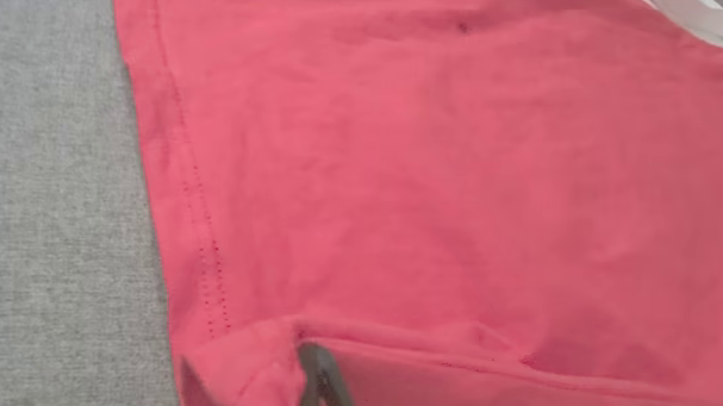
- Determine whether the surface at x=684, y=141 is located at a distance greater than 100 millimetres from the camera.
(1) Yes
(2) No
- 1
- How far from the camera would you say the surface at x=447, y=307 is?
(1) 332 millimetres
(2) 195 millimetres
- 2
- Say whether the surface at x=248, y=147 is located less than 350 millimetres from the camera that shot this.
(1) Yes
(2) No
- 1
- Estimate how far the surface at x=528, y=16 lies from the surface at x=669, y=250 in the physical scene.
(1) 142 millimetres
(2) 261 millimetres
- 1
